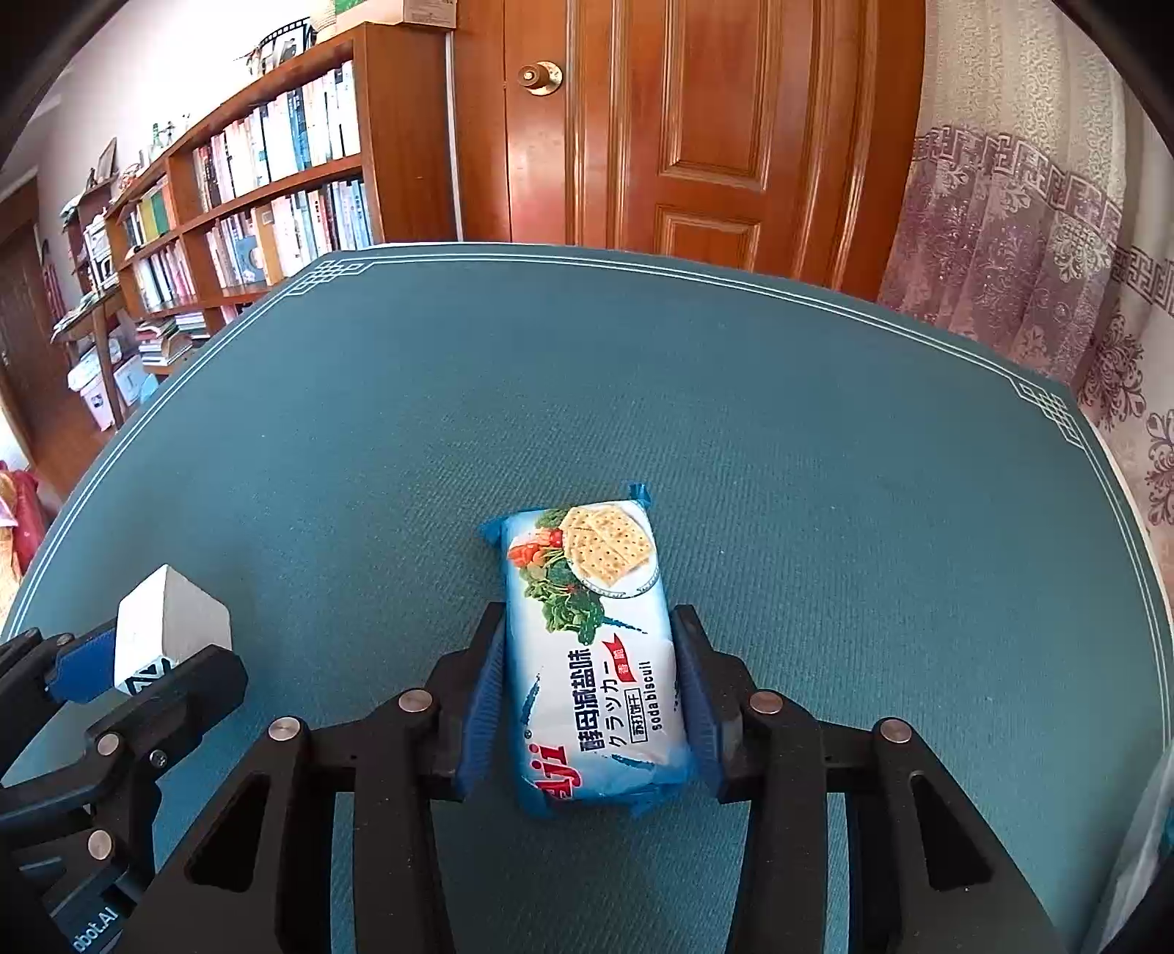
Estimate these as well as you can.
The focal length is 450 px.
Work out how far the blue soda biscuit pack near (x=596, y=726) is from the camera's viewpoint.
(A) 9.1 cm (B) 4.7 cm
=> A
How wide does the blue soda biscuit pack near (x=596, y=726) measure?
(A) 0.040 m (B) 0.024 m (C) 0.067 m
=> A
